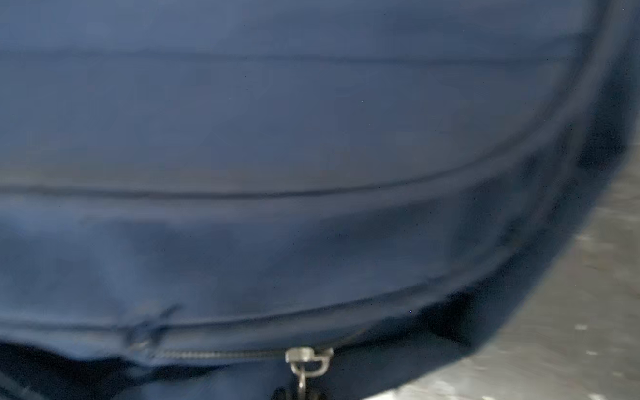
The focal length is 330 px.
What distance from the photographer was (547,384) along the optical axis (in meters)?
0.155

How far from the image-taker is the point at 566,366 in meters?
0.156

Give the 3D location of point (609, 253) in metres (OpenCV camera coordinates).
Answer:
(0.135, 0.024, 0.159)

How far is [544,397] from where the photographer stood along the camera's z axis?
0.155m

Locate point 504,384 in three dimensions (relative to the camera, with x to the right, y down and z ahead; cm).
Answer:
(8.8, 8.3, 15.6)

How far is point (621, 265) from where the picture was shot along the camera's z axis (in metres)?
0.159

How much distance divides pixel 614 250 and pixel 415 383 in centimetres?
11.0

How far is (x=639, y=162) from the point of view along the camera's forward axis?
6.36 inches

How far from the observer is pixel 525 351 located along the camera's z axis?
0.157 meters

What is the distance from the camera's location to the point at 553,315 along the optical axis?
0.517 ft

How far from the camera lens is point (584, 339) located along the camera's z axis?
0.514ft

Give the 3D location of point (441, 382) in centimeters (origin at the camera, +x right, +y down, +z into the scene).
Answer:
(5.8, 8.3, 15.6)

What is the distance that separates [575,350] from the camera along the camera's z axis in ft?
0.513
